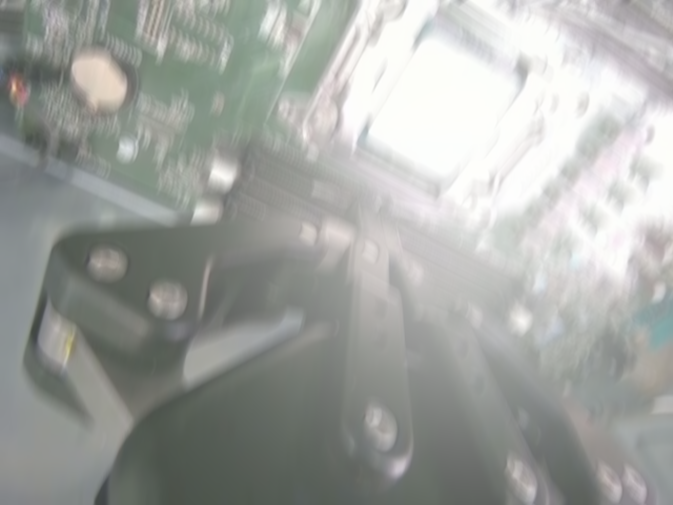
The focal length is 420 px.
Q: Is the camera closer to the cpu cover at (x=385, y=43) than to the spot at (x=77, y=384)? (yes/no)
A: no
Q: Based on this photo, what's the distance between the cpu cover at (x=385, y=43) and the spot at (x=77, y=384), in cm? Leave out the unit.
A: 13.0
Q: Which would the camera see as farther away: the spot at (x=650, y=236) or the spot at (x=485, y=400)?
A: spot at (x=650, y=236)
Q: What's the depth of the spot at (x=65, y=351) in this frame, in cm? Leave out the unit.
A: 7.3
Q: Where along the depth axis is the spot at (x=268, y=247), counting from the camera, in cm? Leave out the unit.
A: 9.9
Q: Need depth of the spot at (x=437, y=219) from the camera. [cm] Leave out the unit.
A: 18.3
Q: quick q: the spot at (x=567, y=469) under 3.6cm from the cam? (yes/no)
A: no
